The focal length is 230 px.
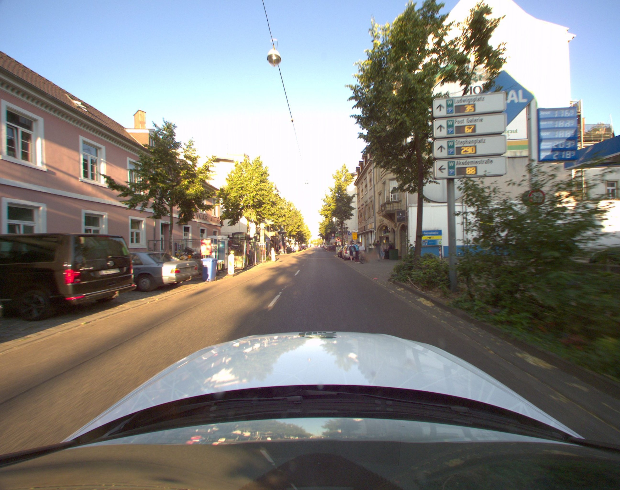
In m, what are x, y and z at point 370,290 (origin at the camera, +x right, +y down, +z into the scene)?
(1.86, 1.53, 7.68)

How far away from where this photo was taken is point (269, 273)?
43.7 ft

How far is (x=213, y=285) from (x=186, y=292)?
1435mm

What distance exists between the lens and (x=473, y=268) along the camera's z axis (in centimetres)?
469

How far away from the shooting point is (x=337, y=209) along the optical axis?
33.4 meters

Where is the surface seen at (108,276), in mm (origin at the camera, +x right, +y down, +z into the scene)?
(-5285, 832, 5954)

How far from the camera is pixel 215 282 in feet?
34.6

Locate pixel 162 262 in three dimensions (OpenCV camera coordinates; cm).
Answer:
(-594, 72, 906)

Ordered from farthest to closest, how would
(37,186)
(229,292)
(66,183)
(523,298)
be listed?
(66,183)
(37,186)
(229,292)
(523,298)

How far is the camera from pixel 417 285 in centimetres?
745

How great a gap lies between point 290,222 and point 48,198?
3945cm

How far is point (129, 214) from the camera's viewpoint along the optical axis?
1524 cm

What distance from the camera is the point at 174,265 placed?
331 inches

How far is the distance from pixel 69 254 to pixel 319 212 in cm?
2947

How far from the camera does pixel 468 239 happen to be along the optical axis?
4749mm

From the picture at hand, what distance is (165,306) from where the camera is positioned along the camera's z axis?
6307 millimetres

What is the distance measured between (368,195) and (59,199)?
2918cm

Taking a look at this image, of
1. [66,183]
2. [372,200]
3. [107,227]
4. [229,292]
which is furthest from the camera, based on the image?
[372,200]

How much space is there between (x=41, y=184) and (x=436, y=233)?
76.3ft

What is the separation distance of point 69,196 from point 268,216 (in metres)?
14.8

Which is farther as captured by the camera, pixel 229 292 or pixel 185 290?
pixel 185 290

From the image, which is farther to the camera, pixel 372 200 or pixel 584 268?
pixel 372 200
